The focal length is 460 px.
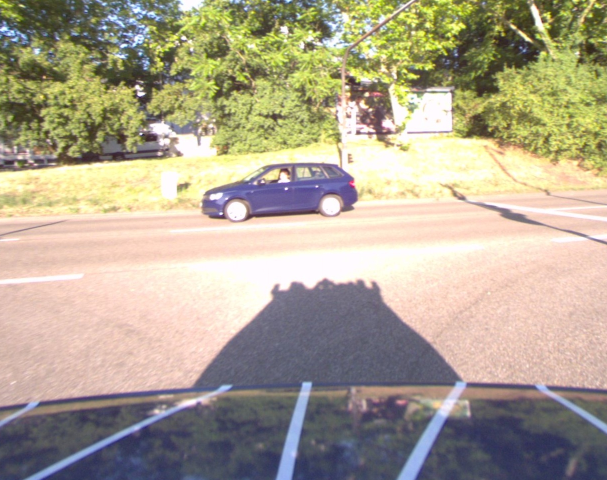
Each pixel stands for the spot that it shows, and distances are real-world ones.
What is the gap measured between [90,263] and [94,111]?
15.4 metres

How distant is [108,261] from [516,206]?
38.7 feet

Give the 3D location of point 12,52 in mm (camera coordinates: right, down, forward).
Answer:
(-12820, -8185, 18992)

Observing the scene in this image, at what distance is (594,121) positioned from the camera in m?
20.1

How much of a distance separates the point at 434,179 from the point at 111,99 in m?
15.6

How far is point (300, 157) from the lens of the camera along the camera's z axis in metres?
20.2

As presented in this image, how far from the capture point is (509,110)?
927 inches

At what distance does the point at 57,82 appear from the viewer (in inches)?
830

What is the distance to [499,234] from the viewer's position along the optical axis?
948cm

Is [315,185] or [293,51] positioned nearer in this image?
[315,185]

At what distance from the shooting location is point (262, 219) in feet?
41.6

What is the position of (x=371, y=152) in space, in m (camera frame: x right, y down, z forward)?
(3.23, -4.17, 21.18)

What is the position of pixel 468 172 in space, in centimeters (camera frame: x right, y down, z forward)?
(743, -305, 2018)

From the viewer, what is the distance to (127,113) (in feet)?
75.4

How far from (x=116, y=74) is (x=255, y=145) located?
535 inches

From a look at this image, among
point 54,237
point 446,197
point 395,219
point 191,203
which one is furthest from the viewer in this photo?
point 446,197

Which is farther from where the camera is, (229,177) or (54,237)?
(229,177)

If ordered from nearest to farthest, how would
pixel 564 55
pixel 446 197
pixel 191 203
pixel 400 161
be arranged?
pixel 191 203
pixel 446 197
pixel 400 161
pixel 564 55

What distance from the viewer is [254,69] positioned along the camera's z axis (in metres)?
25.4

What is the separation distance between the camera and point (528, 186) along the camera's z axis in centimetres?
1824

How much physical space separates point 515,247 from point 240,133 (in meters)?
19.2

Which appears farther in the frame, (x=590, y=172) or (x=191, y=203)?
(x=590, y=172)

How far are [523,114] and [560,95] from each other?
190cm
